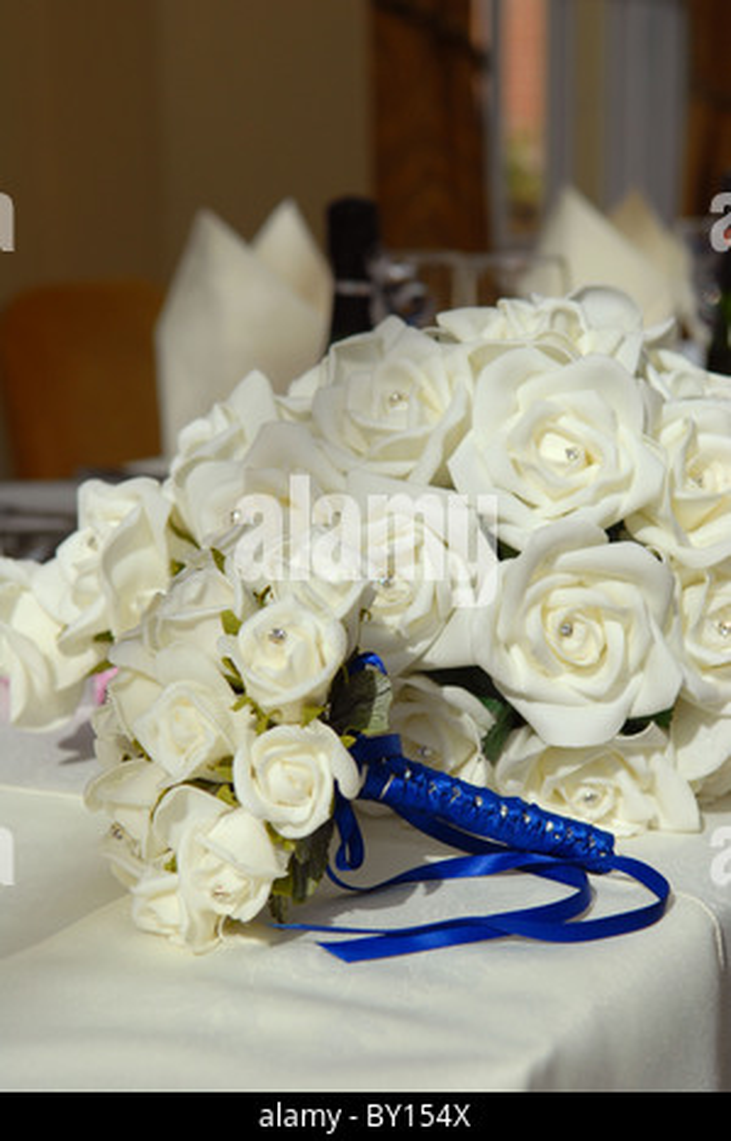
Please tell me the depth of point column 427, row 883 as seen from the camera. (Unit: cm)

77.0

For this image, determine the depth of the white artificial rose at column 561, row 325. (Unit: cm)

85.5

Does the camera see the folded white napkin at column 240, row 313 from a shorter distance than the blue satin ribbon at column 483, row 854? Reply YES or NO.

NO.

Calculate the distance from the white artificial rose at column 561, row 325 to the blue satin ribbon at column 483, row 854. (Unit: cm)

19.9

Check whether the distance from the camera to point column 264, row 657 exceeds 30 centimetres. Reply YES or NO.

YES.

